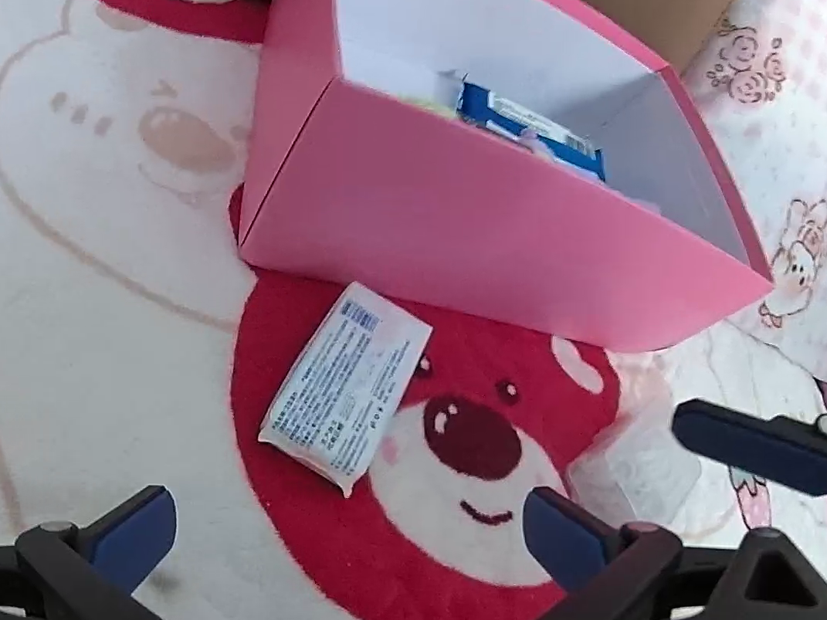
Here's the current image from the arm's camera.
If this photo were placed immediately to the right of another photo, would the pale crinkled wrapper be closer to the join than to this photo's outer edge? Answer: no
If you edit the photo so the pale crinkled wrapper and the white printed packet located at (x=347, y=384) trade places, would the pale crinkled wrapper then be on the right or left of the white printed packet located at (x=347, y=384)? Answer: left
